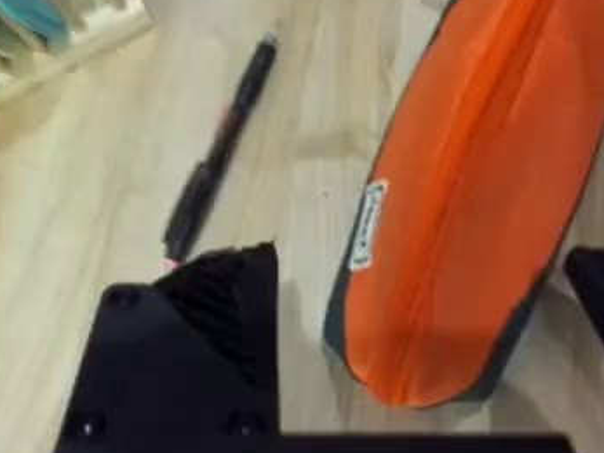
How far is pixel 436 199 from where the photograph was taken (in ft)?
0.670

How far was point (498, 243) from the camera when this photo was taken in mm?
231

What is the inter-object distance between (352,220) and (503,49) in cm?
11.4

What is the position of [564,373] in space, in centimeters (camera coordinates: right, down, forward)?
(11.1, 6.2, 27.5)

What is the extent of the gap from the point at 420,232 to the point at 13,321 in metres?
0.223

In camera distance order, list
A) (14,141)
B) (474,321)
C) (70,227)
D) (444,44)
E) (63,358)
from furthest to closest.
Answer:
(14,141), (70,227), (63,358), (444,44), (474,321)

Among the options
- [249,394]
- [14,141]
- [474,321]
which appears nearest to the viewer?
[249,394]

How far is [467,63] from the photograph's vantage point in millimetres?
223

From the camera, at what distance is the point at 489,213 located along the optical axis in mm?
223

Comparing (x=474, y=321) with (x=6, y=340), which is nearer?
(x=474, y=321)

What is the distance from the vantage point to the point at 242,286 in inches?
6.05

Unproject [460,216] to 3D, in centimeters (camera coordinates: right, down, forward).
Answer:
(5.2, -0.3, 20.9)

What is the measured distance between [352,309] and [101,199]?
15.6 centimetres

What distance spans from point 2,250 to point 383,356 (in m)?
0.219

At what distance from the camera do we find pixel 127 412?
12.0 cm

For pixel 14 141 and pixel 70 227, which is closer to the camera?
pixel 70 227

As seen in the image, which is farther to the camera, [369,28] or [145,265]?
[369,28]

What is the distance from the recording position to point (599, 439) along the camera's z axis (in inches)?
10.45

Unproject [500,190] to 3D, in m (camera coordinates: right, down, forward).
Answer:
(0.069, -0.013, 0.225)

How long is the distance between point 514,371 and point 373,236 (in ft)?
0.312

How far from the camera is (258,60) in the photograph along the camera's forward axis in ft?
1.101

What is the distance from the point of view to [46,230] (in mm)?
333

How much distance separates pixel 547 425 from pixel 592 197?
0.105 meters
